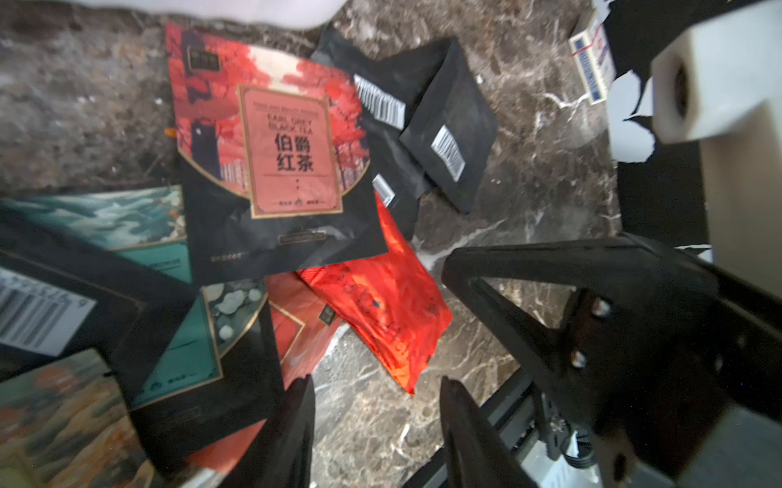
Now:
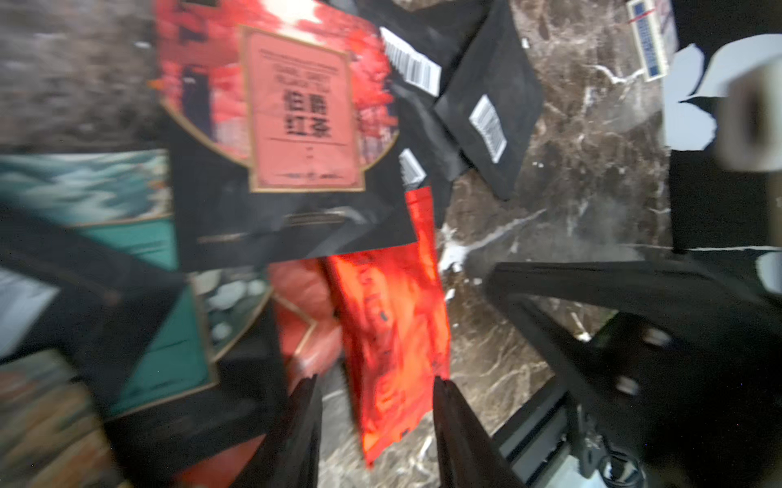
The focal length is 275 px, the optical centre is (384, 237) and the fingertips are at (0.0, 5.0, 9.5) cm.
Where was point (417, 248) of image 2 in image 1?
[391, 257]
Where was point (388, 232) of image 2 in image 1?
[365, 245]
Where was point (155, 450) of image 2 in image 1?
[171, 435]
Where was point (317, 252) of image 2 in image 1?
[306, 265]
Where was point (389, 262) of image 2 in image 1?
[367, 269]
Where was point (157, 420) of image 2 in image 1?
[173, 409]
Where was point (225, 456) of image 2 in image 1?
[228, 441]
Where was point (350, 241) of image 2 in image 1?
[332, 254]
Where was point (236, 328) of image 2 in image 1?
[238, 329]
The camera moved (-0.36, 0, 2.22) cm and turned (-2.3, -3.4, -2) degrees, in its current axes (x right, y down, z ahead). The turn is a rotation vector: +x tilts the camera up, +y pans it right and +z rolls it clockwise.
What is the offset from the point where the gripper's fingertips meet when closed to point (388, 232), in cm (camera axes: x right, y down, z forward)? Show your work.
In image 1: (365, 245)
Lens distortion: small
Without the rotation = (365, 245) rotated by (2.3, 3.4, 2) degrees = (381, 234)
Parallax in x = 381 - 388 = -7 px, too small to triangulate
Estimated depth ~ 10.8 cm
Right of the camera = (x - centre x) * depth / focal length = (388 - 384) * 10.8 / 275 = 0.2 cm
Down from the camera = (y - centre y) * depth / focal length = (232 - 237) * 10.8 / 275 = -0.2 cm
Offset = (right, down, depth) - fingertips = (0.2, -0.2, 10.8) - (0.0, 5.0, 9.5) = (0.2, -5.2, 1.3) cm
Between the fingers? no
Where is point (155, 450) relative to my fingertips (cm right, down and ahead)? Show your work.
In image 1: (171, 435)
Lens distortion: small
Without the rotation = (171, 435) rotated by (2.3, 3.4, 2) degrees = (195, 404)
Parallax in y = 404 - 450 = -46 px
Pixels from centre = 404 - 237 = 167 px
Depth = (focal length * move down - pixels from centre * move ahead) / parallax = (275 * 0 - 167 * 2.22) / (-46) = (0 - 370.74) / (-46) = -370.74 / (-46) = 8.1 cm
Right of the camera ~ -6.7 cm
Down from the camera ~ 5.9 cm
Offset = (right, down, depth) - fingertips = (-6.7, 5.9, 8.1) - (0.0, 5.0, 9.5) = (-6.7, 0.9, -1.4) cm
Between the fingers? no
